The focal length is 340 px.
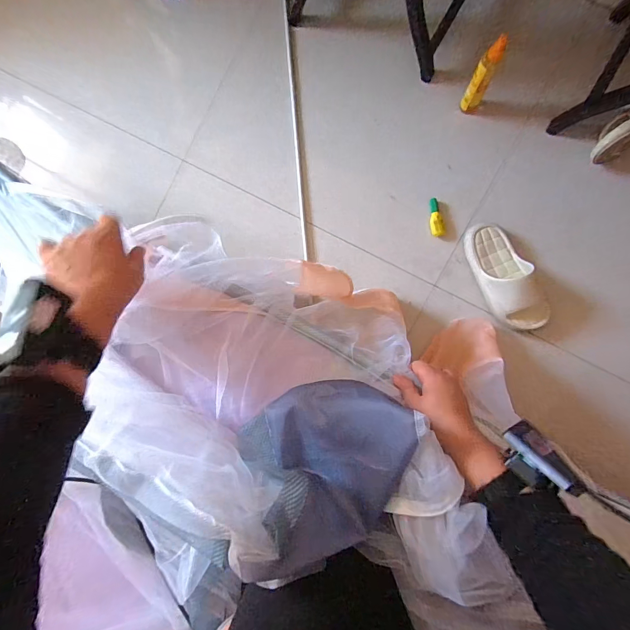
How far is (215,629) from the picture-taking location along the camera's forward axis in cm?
45.8

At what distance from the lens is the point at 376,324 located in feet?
2.041

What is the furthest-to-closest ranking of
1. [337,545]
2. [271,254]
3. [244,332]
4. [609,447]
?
[609,447]
[271,254]
[244,332]
[337,545]

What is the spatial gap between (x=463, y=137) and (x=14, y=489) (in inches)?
42.28

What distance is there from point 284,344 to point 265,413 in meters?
0.095

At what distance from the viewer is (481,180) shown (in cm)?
89.3

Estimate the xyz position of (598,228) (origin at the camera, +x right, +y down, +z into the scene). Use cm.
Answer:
(73.6, -22.3, 89.5)

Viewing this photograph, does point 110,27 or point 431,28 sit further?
point 110,27

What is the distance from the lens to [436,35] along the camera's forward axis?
2.846 ft

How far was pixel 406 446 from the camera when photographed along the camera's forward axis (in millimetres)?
352

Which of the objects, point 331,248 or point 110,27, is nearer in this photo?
point 331,248

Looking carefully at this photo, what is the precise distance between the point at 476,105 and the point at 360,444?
86.9 centimetres

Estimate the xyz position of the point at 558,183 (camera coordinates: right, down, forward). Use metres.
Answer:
(0.623, -0.336, 0.880)

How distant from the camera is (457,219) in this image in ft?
2.870

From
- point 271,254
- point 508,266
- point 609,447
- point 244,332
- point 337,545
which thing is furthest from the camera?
point 609,447

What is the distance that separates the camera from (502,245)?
0.843 metres

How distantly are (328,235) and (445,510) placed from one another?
0.713 metres

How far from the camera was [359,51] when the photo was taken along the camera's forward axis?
0.918m

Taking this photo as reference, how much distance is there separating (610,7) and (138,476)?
1.367 metres

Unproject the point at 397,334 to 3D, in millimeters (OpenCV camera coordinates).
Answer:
(133, 32, 547)

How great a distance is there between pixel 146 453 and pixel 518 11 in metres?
1.257

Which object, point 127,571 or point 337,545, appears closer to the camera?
point 337,545

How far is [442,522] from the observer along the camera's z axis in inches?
13.31
